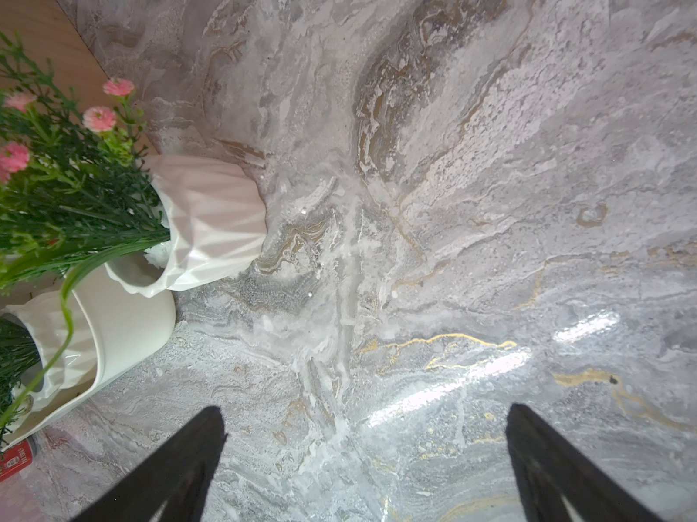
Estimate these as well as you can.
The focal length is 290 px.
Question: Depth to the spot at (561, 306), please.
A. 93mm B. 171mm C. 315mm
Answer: B

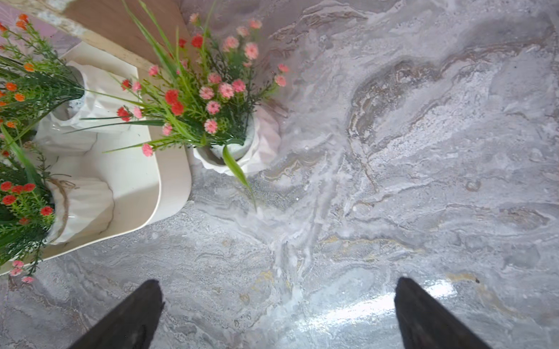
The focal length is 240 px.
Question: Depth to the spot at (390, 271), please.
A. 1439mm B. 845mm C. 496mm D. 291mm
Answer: D

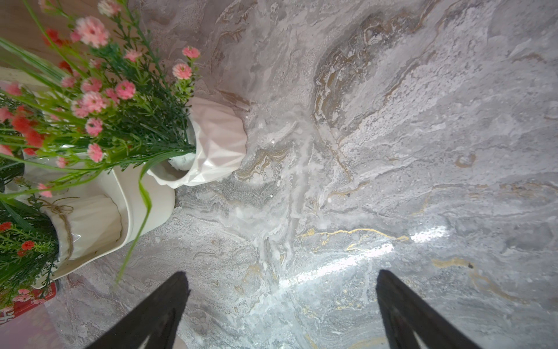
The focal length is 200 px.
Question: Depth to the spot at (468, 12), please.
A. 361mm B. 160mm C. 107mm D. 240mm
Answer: B

